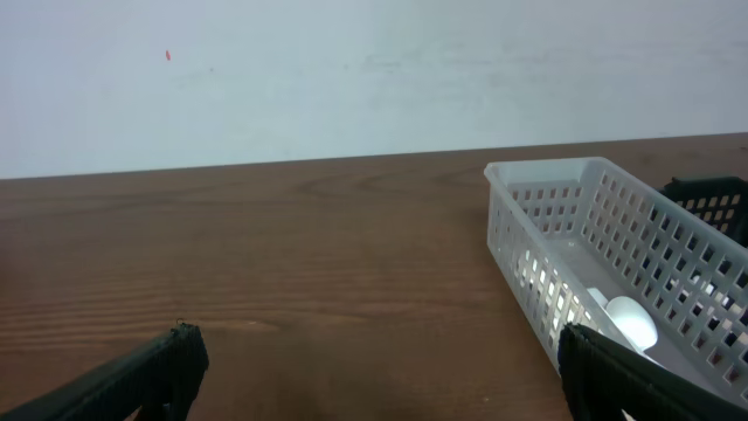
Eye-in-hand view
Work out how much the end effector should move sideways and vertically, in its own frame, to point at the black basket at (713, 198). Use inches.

12.6 right, then 2.9 down

